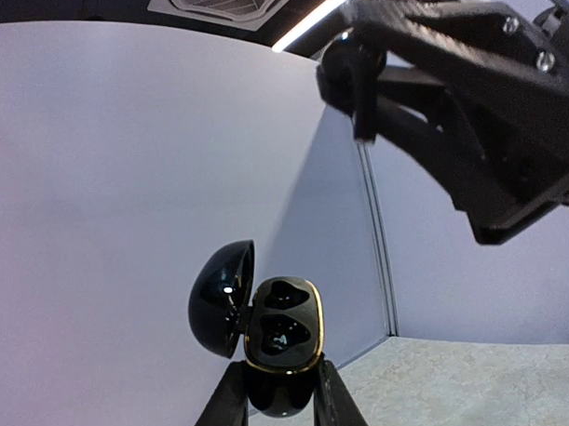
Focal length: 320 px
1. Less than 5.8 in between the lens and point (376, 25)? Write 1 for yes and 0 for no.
1
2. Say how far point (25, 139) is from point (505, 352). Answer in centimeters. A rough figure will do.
around 114 cm
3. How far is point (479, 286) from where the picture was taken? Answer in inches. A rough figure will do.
around 29 in
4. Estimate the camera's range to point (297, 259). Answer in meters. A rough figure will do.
around 0.80 m
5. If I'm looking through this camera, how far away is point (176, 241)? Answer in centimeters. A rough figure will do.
around 62 cm
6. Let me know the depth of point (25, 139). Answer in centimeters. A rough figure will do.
around 46 cm
